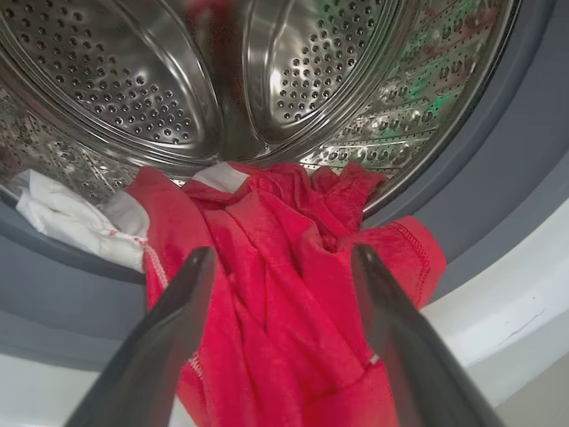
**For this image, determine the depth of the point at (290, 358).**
17.3 centimetres

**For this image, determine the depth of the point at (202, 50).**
41.2 centimetres

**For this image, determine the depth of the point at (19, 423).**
20.5 centimetres

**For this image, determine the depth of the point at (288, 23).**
40.3 centimetres

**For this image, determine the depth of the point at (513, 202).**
17.0 centimetres

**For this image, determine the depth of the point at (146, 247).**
20.3 centimetres

